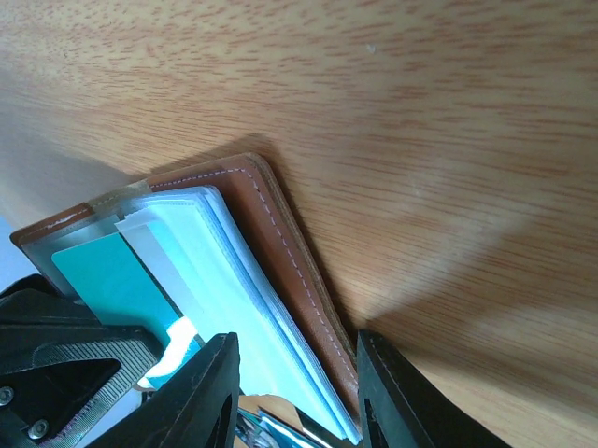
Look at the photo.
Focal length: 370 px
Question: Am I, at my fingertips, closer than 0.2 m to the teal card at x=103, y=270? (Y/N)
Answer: Y

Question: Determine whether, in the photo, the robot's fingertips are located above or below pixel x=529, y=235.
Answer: below

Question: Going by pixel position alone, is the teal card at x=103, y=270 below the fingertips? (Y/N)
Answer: N

